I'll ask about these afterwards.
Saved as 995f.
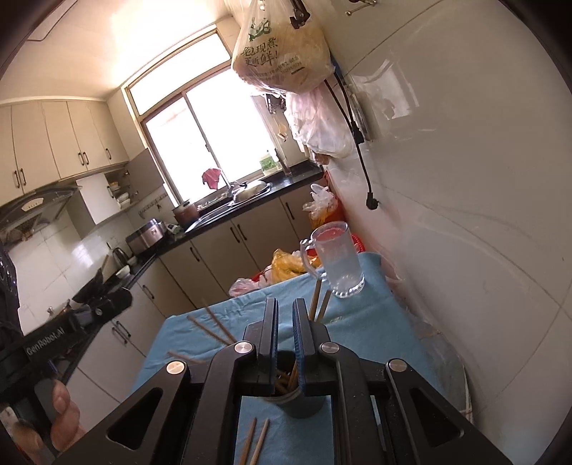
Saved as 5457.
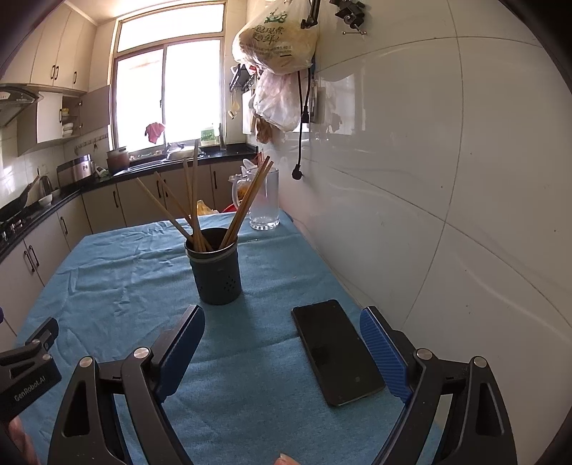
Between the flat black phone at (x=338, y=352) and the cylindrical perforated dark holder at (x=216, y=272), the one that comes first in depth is the flat black phone.
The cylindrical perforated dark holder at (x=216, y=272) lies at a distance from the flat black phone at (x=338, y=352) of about 7.8 in.
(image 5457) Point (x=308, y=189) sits 29.2 in from the camera.
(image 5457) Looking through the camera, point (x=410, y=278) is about 13.9 in away.
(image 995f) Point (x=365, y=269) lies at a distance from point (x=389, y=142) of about 12.0 in.
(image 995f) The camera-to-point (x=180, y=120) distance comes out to 67.9 in.
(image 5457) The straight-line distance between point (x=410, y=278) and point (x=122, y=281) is 22.3 in.
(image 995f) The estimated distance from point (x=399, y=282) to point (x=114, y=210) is 83.8 in.
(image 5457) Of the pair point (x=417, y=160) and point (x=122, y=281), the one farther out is point (x=122, y=281).
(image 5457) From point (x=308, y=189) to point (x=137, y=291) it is 24.1 in.
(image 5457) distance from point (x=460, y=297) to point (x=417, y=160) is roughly 9.0 in
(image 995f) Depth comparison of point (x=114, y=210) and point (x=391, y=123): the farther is point (x=114, y=210).
